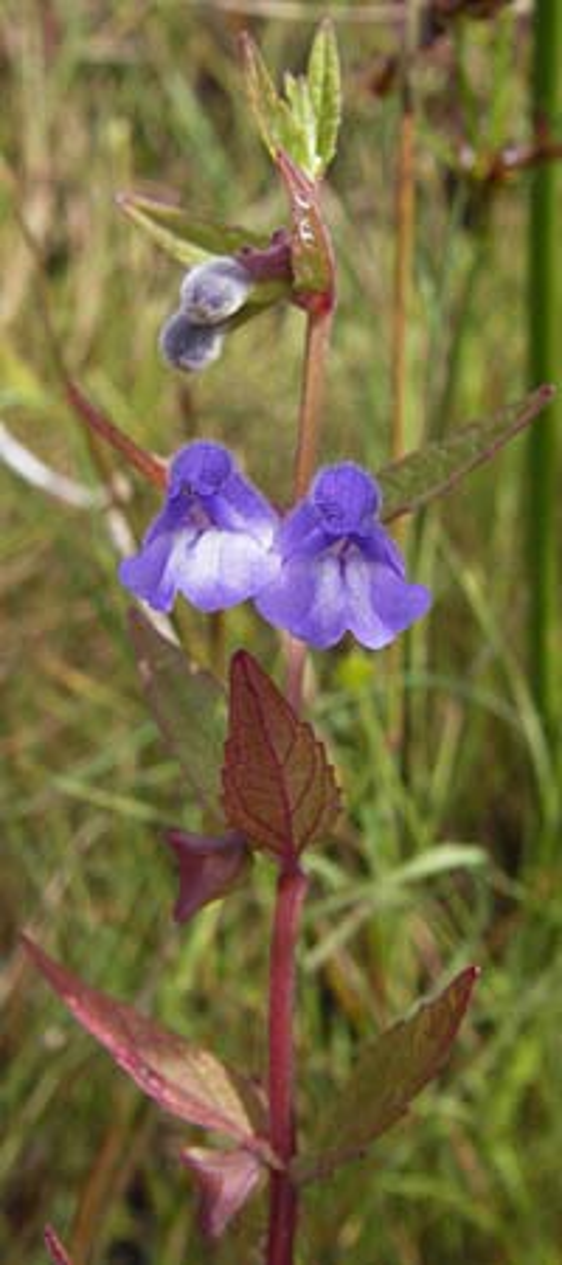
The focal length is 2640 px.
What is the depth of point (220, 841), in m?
0.181
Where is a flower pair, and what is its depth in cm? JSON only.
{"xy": [276, 552], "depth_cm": 17.0}
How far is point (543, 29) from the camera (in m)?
0.238
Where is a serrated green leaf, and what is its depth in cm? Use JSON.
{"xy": [389, 1080], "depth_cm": 17.9}
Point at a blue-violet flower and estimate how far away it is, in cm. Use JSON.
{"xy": [341, 566], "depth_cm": 16.8}
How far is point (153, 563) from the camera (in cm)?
17.0
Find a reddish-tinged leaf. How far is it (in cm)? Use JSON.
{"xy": [161, 1061], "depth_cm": 18.5}
